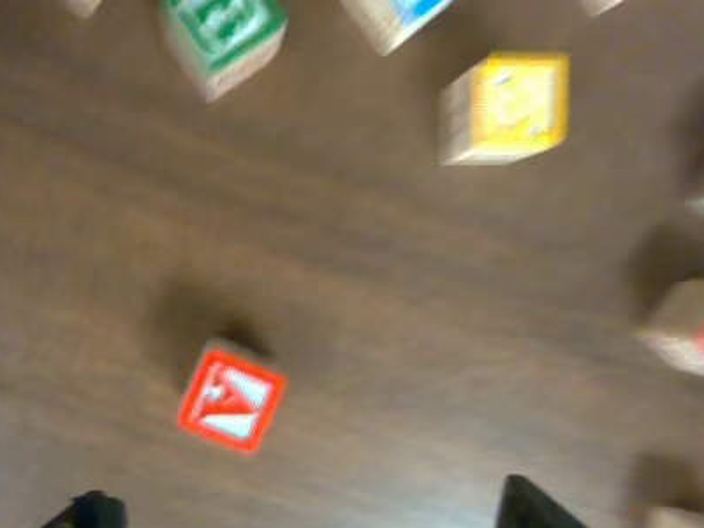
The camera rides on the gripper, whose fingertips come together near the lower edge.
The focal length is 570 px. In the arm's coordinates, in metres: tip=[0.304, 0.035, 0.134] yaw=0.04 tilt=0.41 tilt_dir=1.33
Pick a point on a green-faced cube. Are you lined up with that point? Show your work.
Green-faced cube: pixel (222, 32)
Spot straight below the gripper: (252, 395)
Error right in the image ≈ -0.010 m
Error up in the image ≈ 0.123 m
Image right, in the arm's axes = (cos(yaw), sin(yaw)) = (cos(0.04), sin(0.04)) = (0.999, 0.040)
Image up, in the arm's axes = (-sin(yaw), cos(yaw)) = (-0.040, 0.999)
Move = error right × image right + error up × image up = -0.010 × (0.999, 0.040) + 0.123 × (-0.040, 0.999) = (-0.015, 0.122) m
Goal = tip + move = (0.304, 0.035) + (-0.015, 0.122) = (0.289, 0.157) m
Distance to move = √((-0.015)² + 0.122²) = 0.123 m
Lined up (within 0.02 m)? 0.123 ≥ 0.02, so no
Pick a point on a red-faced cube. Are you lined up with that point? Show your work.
Red-faced cube: pixel (233, 395)
Spot straight below the gripper: (252, 395)
Error right in the image ≈ -0.006 m
Error up in the image ≈ 0.000 m
Image right, in the arm's axes = (cos(yaw), sin(yaw)) = (cos(0.04), sin(0.04)) = (0.999, 0.040)
Image up, in the arm's axes = (-sin(yaw), cos(yaw)) = (-0.040, 0.999)
Move = error right × image right + error up × image up = -0.006 × (0.999, 0.040) + 0.000 × (-0.040, 0.999) = (-0.006, 0.000) m
Goal = tip + move = (0.304, 0.035) + (-0.006, 0.000) = (0.298, 0.035) m
Distance to move = √((-0.006)² + 0.000²) = 0.006 m
Lined up (within 0.02 m)? 0.006 < 0.02, so yes
